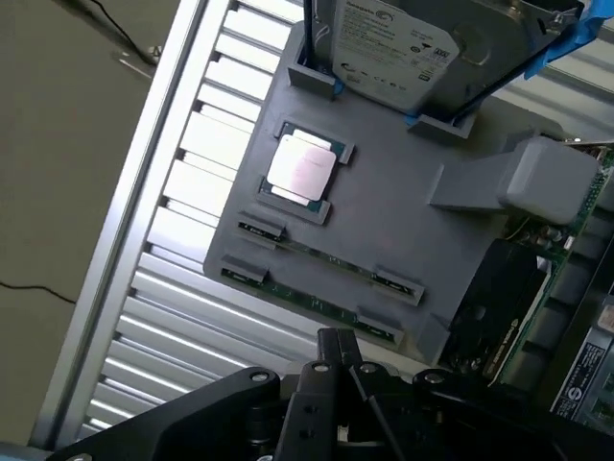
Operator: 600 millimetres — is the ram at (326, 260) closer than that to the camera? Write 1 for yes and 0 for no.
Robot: 1
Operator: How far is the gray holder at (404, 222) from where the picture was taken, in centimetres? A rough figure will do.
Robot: 29 centimetres
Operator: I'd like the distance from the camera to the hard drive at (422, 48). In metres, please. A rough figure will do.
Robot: 0.18 metres
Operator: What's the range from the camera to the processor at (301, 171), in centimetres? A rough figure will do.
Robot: 27 centimetres
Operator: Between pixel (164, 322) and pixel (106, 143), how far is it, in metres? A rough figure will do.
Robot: 1.09 metres
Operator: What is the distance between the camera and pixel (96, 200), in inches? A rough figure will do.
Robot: 48 inches
